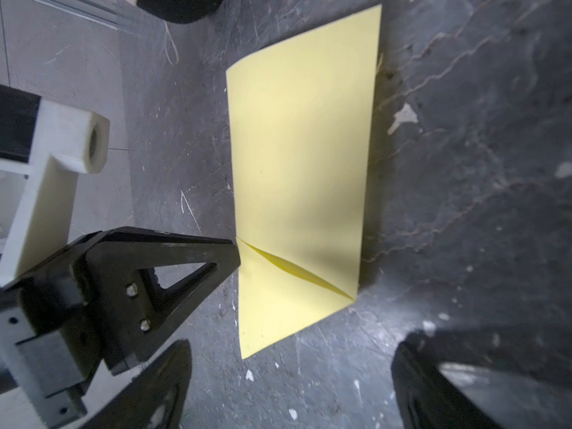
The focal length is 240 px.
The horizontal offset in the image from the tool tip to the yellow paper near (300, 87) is 0.6 cm to the right.
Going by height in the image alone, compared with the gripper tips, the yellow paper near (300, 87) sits higher.
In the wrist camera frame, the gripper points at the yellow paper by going up.
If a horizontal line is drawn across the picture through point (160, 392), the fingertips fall above it.
